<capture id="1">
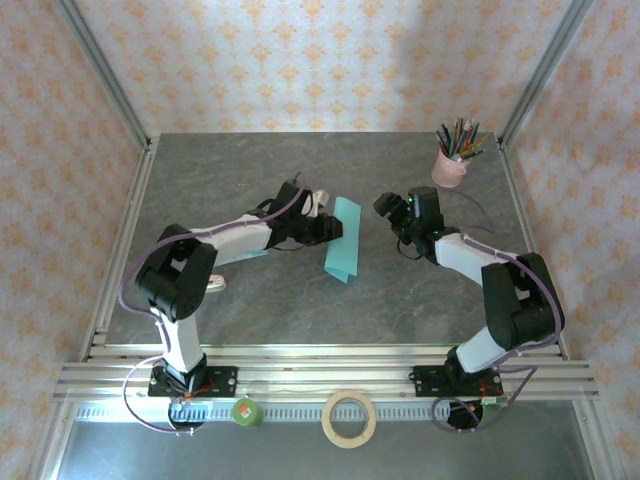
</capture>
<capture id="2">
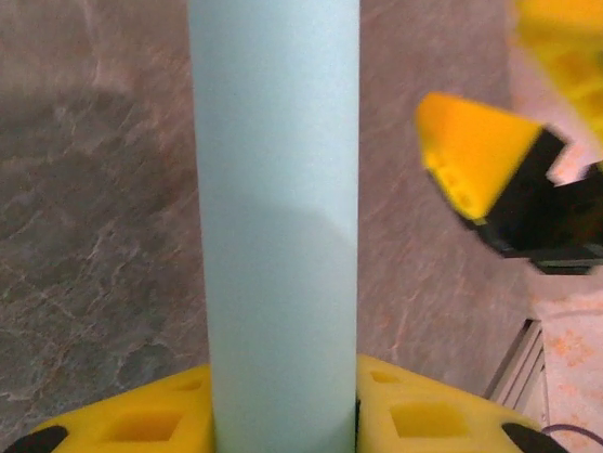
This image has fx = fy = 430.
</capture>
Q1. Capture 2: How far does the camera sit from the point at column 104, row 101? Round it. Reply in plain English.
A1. Somewhere near 15 cm.

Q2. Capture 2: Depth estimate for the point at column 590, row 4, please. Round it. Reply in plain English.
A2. Its depth is about 11 cm.

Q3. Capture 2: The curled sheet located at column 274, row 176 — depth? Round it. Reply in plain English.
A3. It's about 6 cm away.

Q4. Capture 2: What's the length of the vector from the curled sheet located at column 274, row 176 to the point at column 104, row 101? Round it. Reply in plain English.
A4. That's roughly 12 cm.

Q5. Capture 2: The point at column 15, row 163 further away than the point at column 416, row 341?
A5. No.

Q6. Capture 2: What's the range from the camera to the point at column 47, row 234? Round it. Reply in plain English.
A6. Roughly 14 cm.

